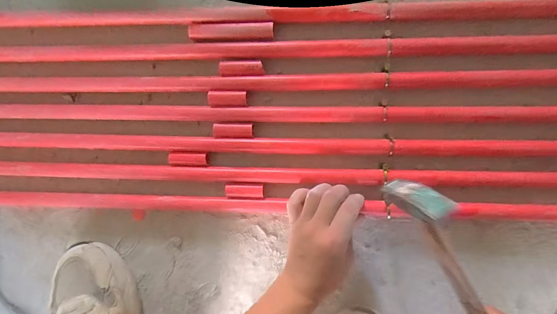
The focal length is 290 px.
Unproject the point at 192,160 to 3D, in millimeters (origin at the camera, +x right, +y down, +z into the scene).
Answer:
(-118, 5, 402)

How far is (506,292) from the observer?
1.278 ft

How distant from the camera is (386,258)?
0.404 meters

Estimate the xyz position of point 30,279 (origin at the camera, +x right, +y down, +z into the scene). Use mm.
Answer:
(-395, 195, 465)

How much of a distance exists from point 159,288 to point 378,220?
13.26 inches

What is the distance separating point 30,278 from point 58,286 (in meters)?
0.110

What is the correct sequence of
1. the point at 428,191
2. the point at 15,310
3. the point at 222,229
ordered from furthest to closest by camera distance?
the point at 15,310 > the point at 222,229 > the point at 428,191

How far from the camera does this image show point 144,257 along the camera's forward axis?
439 millimetres

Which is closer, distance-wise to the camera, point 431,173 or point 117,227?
point 431,173

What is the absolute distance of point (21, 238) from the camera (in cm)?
45.3

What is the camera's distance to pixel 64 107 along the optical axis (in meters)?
0.438

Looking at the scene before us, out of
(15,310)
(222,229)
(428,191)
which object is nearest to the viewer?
(428,191)

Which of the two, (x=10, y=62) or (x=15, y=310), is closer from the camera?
(x=10, y=62)

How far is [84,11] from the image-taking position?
421mm

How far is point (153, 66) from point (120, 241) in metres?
0.266

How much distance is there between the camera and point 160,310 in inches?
17.25

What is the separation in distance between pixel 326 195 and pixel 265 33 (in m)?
0.226

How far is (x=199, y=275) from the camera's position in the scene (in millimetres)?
434

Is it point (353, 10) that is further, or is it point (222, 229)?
point (222, 229)

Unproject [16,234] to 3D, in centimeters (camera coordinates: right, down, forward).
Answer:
(-40.7, 12.1, 45.4)

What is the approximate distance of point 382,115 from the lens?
0.374 m

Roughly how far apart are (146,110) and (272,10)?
22.0 centimetres

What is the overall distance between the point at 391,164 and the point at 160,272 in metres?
0.371
